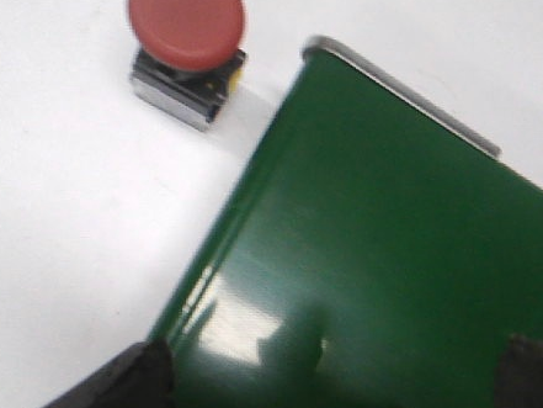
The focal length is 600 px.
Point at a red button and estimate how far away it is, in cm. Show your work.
Position in the image: (184, 15)
Endpoints: (131, 22), (244, 22)
Size in pixels = 244 - 131 = 113 px
True size ≈ 3.7 cm
Depth = focal length × true size / size in pixels = 600 × 3.7 / 113 = 19.6 cm
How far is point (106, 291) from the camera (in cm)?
25.6
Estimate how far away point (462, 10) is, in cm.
31.5
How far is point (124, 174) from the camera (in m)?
0.263
